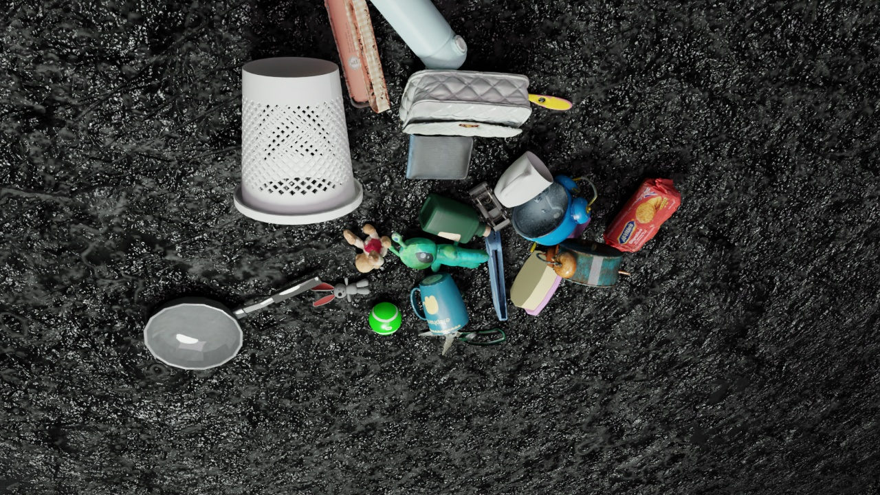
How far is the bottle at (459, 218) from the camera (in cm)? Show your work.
Edge pixels: (420, 209), (490, 232)
Real span ≈ 13.4 cm
Span in pixels = √((490 − 420)² + (232 − 209)²) = 74 px
Focal length ≈ 630 px
Depth = focal length × real span ÷ span in pixels = 630 × 13.4 ÷ 74 = 114.1 cm
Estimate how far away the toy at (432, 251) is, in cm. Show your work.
Edge pixels: (391, 239), (488, 259)
Real span ≈ 18.6 cm
Span in pixels = √((488 − 391)² + (259 − 239)²) = 99 px
Depth = focal length × real span ÷ span in pixels = 630 × 18.6 ÷ 99 = 118.4 cm
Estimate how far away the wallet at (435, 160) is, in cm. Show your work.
Edge pixels: (408, 157), (471, 157)
Real span ≈ 10.8 cm
Span in pixels = 471 − 408 = 63 px
Depth = focal length × real span ÷ span in pixels = 630 × 10.8 ÷ 63 = 108.0 cm
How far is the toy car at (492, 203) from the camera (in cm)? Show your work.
Edge pixels: (476, 185), (504, 227)
Real span ≈ 9.2 cm
Span in pixels = √((504 − 476)² + (227 − 185)²) = 50 px
Depth = focal length × real span ÷ span in pixels = 630 × 9.2 ÷ 50 = 115.9 cm
